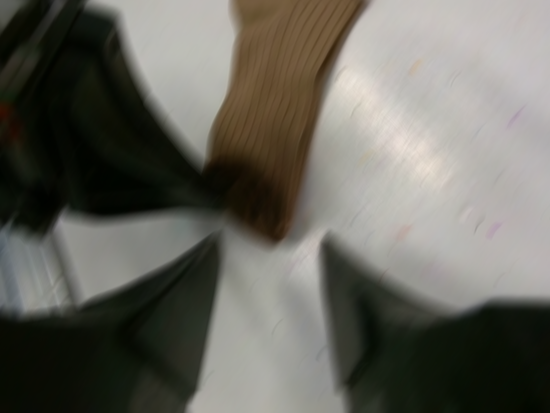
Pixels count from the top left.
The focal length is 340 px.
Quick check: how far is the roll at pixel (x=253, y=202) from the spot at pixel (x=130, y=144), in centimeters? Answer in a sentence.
The actual distance between the roll at pixel (x=253, y=202) and the spot at pixel (x=130, y=144) is close to 7.8 cm.
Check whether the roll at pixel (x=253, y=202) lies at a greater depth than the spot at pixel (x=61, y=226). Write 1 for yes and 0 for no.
0
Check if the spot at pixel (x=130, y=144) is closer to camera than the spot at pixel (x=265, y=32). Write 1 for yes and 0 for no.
1
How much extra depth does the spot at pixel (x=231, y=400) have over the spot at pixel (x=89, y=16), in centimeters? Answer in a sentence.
The depth of the spot at pixel (x=231, y=400) exceeds that of the spot at pixel (x=89, y=16) by 8.4 cm.
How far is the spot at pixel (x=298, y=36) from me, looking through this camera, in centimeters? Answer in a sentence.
The range from the camera to the spot at pixel (x=298, y=36) is 22.5 cm.
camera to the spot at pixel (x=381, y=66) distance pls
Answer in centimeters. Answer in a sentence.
The spot at pixel (x=381, y=66) is at a depth of 19.9 cm.
